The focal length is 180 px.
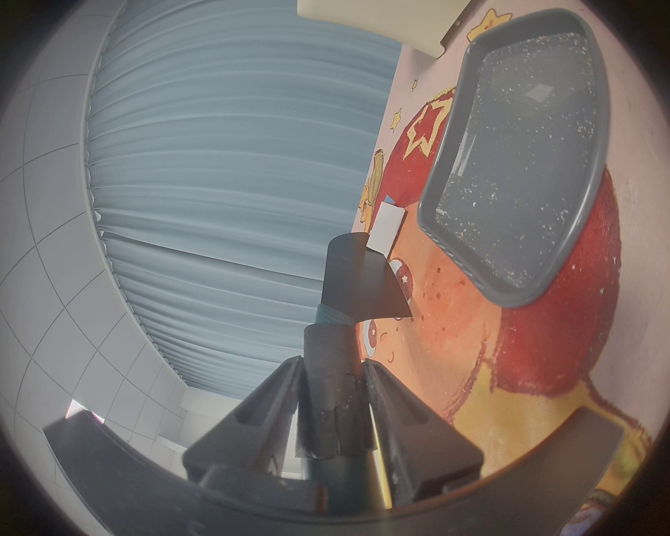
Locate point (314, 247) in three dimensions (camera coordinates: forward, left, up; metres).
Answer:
(1.020, 0.112, 0.117)

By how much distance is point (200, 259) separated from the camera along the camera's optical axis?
1022mm

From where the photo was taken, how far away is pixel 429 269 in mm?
128

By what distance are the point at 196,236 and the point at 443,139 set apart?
49.44 inches

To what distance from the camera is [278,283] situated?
1.131m

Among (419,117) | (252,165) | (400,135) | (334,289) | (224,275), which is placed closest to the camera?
(334,289)

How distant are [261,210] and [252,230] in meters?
0.130

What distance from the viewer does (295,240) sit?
98.9 cm

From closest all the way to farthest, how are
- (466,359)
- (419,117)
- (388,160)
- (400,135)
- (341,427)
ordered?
(341,427), (466,359), (419,117), (400,135), (388,160)

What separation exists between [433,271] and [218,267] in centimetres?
125.0

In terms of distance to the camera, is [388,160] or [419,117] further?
[388,160]

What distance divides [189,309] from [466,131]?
1.882 m

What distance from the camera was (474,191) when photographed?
0.084 meters

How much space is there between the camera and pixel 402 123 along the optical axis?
20.8 cm

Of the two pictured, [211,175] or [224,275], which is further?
[224,275]

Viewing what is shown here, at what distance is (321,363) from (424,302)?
0.092 meters

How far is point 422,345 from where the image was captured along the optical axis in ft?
0.388

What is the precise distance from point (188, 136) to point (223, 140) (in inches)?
8.61

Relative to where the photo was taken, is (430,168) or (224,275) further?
(224,275)

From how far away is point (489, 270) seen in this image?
0.069m

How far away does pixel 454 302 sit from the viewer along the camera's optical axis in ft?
0.319

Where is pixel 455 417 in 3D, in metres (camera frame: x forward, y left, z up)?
(0.070, -0.067, -0.083)

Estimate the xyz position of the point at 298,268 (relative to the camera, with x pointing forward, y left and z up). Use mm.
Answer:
(1066, 213, -6)
